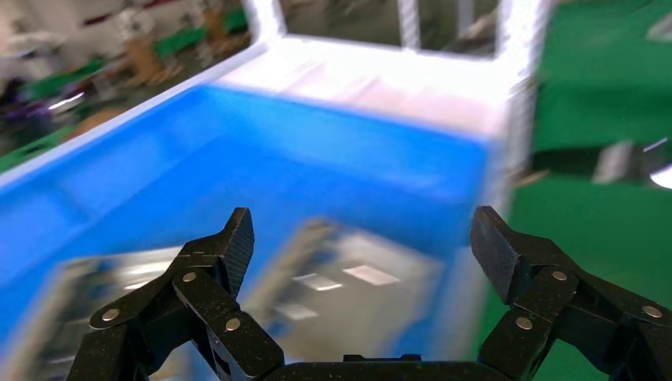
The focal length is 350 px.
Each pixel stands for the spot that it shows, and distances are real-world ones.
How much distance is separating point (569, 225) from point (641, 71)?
2.816 ft

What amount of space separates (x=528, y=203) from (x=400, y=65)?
36.7cm

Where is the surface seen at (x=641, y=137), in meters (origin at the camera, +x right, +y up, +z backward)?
(1.000, 0.187, -1.122)

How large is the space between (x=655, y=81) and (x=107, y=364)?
1.44m

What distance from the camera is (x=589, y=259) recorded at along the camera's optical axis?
555 mm

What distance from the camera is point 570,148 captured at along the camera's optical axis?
1.24m

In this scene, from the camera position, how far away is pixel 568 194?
67.7 centimetres

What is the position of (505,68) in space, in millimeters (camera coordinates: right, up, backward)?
(253, 188, -512)

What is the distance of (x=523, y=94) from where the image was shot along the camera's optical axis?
0.51m

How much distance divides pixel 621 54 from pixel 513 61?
1.08 meters

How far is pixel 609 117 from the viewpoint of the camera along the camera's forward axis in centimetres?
112.9

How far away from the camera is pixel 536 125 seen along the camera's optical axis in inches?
48.90

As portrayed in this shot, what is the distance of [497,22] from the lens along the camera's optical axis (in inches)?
75.76

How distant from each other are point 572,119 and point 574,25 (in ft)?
2.23

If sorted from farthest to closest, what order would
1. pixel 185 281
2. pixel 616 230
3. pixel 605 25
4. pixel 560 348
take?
1. pixel 605 25
2. pixel 616 230
3. pixel 560 348
4. pixel 185 281

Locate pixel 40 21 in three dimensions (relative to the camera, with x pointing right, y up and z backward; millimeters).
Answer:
(-2270, 1322, -2620)

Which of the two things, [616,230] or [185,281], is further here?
[616,230]

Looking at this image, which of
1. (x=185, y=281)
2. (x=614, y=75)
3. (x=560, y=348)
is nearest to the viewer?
(x=185, y=281)

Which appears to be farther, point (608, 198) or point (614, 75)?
point (614, 75)

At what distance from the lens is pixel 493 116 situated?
45.5 centimetres

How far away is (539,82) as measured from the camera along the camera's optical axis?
3.823ft

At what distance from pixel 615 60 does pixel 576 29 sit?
41.1 cm

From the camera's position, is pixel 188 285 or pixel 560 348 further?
pixel 560 348
